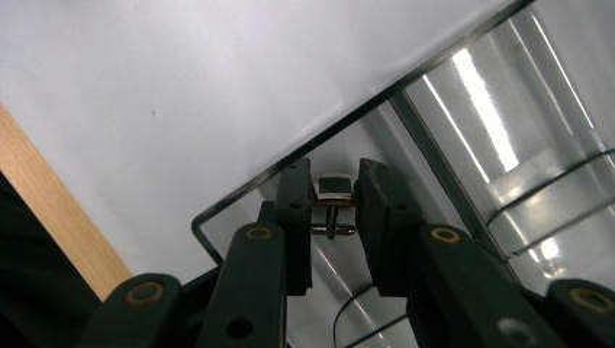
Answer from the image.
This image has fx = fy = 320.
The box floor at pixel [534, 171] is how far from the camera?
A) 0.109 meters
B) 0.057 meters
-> A)
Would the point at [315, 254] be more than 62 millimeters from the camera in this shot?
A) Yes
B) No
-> A)
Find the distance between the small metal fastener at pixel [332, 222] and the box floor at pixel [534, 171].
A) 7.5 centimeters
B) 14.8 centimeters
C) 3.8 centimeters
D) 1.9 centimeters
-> A)
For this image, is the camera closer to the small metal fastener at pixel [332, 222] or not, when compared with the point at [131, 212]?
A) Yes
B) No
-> A)
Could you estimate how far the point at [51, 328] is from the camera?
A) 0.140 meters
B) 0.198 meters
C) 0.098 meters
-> B)
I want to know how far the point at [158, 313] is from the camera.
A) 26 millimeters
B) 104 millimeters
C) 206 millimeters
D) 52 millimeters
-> D)
